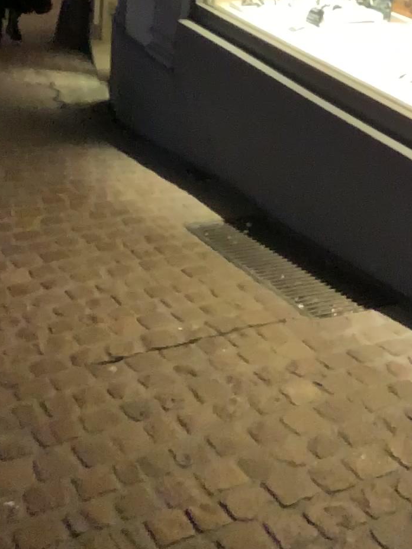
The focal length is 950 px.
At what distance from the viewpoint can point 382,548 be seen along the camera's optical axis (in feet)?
6.25

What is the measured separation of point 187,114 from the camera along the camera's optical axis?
4.19 m

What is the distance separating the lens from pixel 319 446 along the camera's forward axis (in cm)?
222

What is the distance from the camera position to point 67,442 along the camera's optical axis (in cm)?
222

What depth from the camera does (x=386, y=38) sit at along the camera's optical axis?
3680 millimetres

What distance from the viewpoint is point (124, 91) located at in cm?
482

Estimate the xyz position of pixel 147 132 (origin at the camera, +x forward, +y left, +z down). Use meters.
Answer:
(4.60, 0.29, -0.70)

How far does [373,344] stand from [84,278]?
95cm

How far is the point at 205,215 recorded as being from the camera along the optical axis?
12.0ft

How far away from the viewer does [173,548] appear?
1900 millimetres

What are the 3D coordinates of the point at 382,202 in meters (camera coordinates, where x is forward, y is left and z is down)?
(3.03, -0.56, -0.23)

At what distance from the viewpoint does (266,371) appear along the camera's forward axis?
253 cm

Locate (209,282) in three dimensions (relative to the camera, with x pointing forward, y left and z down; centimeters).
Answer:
(306, -1, 3)
